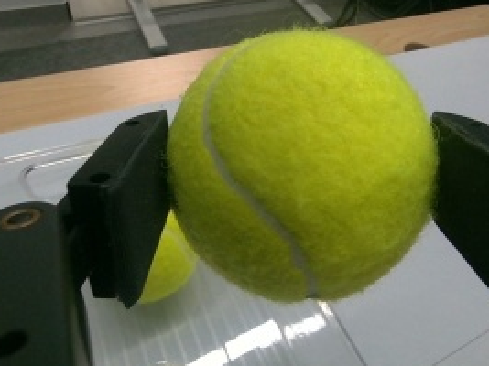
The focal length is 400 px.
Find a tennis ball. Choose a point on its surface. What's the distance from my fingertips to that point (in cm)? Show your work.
Where the fingertips would meet: pixel (290, 156), depth ≈ 10.8 cm
Tennis ball: pixel (303, 152), depth ≈ 8.3 cm
Ahead = object depth - fingertip depth = 8.3 - 10.8 = -2.5 cm
Right of the fingertips ≈ 0.2 cm
Down from the fingertips ≈ 0.0 cm
Total distance = √(ahead² + right² + down²) = √((-2.5)² + 0.2² + 0.0²) = 2.5 cm
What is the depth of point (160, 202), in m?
0.101
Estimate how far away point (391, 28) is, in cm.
58.3
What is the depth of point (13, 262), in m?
0.063
